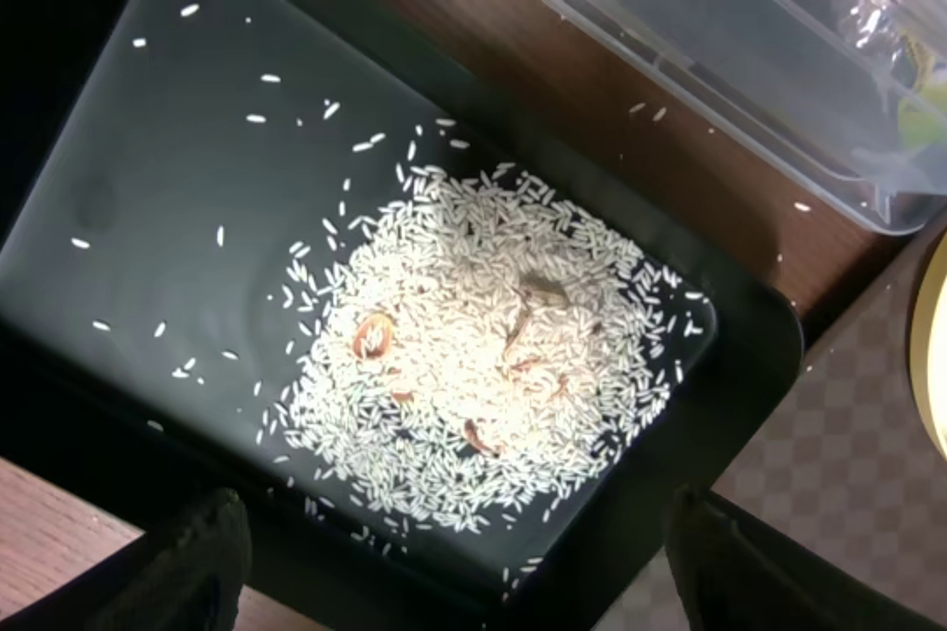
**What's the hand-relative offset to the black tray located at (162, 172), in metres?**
left 0.105 m / up 0.029 m / forward 0.136 m

